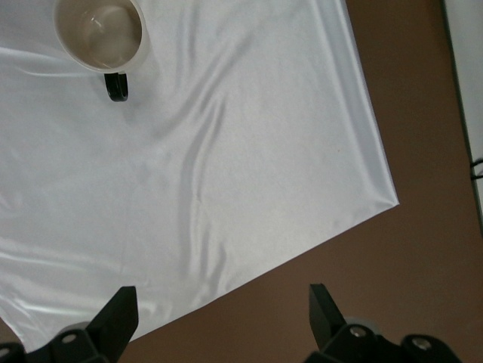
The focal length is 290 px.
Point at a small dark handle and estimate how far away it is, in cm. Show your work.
Position in the image: (116, 82)
Edge pixels: (115, 73), (118, 101)
Size in the image = √((118 − 115)² + (101 − 73)²) = 28 px
Real size ≈ 3.5 cm
Depth = focal length × real size ÷ size in the image = 290 × 3.5 ÷ 28 = 36.2 cm
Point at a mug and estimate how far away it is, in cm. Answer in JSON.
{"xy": [103, 33], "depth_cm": 38.8}
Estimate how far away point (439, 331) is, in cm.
68.2
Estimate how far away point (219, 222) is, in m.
0.50
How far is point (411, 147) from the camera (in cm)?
53.4
